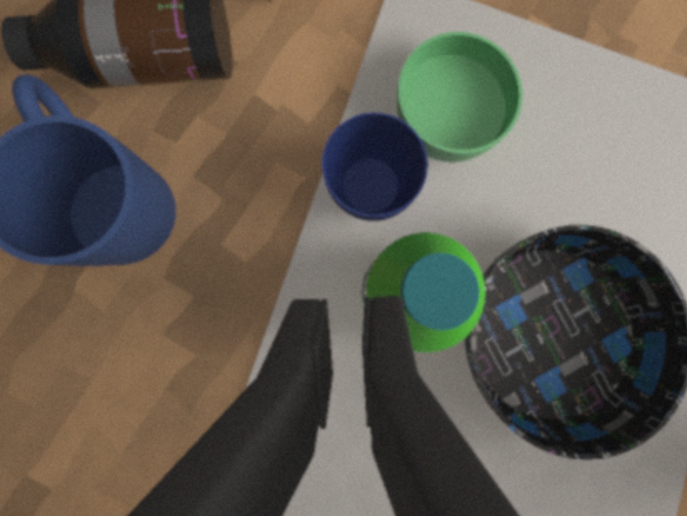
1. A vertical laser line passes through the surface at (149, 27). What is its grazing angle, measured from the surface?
70 deg
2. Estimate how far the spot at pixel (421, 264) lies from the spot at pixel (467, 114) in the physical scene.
17 cm
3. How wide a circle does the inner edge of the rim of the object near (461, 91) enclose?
7 cm
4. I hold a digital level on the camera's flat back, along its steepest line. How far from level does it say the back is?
4 deg
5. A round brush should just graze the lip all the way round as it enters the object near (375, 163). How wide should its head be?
5 cm
